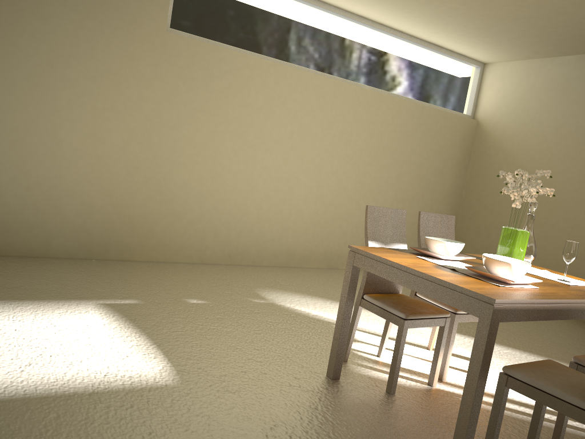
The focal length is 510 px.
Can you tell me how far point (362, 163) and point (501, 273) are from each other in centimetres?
380

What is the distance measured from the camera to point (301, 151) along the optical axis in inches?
224

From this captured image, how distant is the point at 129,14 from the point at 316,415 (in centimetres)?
379

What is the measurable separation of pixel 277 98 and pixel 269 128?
33 cm

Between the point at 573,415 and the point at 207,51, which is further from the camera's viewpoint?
the point at 207,51

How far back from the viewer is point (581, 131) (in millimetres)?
5839

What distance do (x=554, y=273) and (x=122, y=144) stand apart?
146 inches

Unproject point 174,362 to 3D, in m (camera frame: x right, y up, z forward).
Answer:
(-0.66, -0.80, 2.82)

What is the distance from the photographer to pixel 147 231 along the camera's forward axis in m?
4.96

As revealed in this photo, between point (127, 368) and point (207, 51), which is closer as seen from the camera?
point (127, 368)

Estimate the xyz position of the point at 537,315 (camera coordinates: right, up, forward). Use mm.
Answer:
(1089, -426, 2254)

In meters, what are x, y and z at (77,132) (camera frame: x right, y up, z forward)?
(-1.90, 0.77, 4.48)

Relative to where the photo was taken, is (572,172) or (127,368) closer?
(127,368)

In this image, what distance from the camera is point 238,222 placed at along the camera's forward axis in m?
5.45

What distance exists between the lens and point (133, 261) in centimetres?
494

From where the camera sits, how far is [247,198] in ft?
17.9

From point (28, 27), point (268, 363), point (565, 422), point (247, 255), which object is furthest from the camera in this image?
point (247, 255)

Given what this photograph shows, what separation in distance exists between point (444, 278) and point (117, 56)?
3.59m

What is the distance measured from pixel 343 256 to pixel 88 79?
11.4 ft

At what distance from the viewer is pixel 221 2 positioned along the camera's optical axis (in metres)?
5.04

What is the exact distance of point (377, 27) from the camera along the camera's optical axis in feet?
19.8

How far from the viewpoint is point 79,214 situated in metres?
4.61

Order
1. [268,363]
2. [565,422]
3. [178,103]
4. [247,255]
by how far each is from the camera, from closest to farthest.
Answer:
[565,422]
[268,363]
[178,103]
[247,255]
